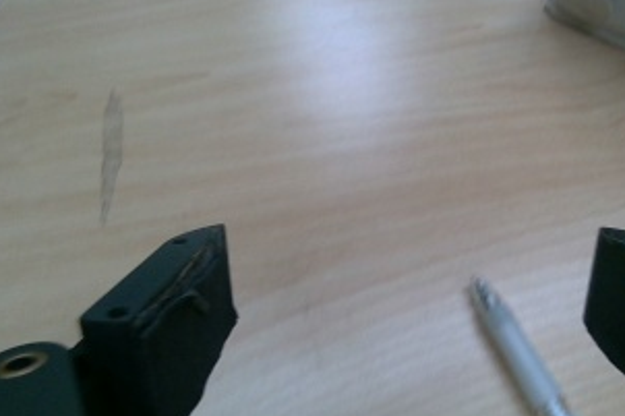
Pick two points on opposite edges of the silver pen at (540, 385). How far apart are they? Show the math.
Real size ≈ 1.2 cm
Endpoints: (524, 395), (553, 378)
Apparent size = √((553 − 524)² + (395 − 378)²) = 34 px
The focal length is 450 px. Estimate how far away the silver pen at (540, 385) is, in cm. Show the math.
Distance from the camera = focal length × real size / apparent size = 450 × 1.2 / 34 = 15.9 cm
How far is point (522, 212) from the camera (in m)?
0.206
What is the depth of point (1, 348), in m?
0.163
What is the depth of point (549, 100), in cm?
24.9
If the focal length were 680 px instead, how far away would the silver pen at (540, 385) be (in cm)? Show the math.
Distance from the camera = focal length × real size / apparent size = 680 × 1.2 / 34 = 24.0 cm
